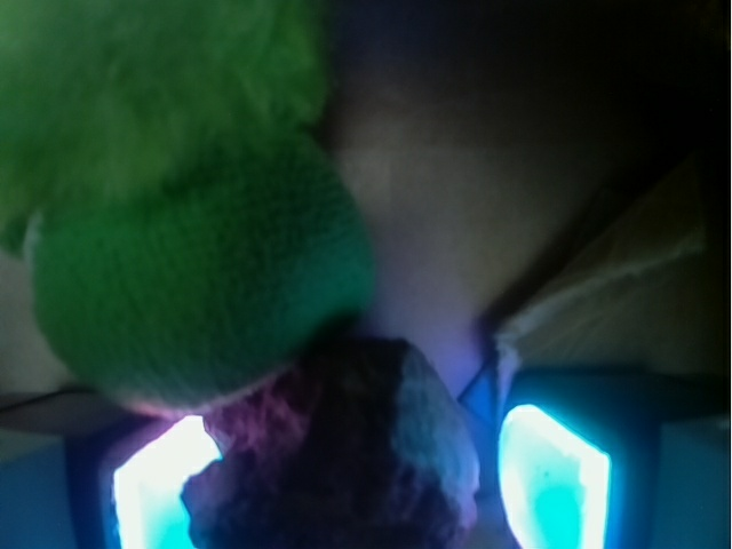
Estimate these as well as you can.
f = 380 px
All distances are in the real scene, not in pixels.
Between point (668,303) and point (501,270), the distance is 3.4 cm.
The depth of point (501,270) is 6.3 cm.
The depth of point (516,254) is 6.3 cm.
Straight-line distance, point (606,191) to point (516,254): 2.0 cm.
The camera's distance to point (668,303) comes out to 6.5 cm.
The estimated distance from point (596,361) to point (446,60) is 5.8 cm.
